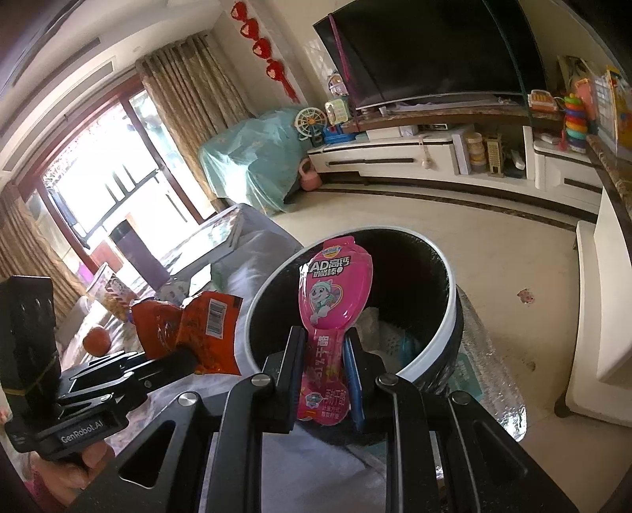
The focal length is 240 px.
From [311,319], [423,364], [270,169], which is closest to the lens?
[311,319]

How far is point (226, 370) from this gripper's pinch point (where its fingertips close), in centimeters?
7.8

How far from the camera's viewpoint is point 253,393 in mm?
67

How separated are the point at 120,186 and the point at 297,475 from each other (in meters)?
3.611

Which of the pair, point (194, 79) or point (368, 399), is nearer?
point (368, 399)

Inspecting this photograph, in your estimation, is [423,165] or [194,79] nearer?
[423,165]

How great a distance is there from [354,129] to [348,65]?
39.4 cm

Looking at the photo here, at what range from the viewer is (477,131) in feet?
2.655

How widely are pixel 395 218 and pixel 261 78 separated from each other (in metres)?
1.755

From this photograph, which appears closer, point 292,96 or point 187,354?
point 187,354

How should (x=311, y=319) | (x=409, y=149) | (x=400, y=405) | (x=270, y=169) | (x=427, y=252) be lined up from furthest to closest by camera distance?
(x=270, y=169) > (x=409, y=149) > (x=427, y=252) > (x=311, y=319) > (x=400, y=405)

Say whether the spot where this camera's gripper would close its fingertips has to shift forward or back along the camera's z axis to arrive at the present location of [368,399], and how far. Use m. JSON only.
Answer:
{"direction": "back", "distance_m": 0.063}

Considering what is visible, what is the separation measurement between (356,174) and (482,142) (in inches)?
32.30

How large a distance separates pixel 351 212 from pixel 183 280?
3.345 feet

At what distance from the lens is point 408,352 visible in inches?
8.86

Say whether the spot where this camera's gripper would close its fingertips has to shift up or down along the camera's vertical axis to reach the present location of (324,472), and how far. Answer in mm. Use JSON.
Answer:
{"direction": "down", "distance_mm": 113}

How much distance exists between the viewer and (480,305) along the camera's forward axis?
1.901 ft

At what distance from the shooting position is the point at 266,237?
0.405 meters

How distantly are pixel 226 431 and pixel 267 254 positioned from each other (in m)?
0.324

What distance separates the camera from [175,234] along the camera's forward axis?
2908 mm

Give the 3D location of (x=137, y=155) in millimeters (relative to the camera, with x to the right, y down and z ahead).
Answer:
(-2390, -1500, 2226)

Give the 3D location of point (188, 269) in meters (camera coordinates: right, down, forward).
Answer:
(-0.241, -0.003, 0.395)

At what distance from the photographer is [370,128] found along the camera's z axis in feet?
3.640

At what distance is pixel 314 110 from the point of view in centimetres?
141.6

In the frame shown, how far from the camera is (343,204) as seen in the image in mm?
1377

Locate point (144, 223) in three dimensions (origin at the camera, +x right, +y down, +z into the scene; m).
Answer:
(-2.382, -0.638, 2.612)

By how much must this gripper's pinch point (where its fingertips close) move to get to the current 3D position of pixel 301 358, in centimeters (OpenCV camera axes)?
(-0.8, -0.4, -4.2)
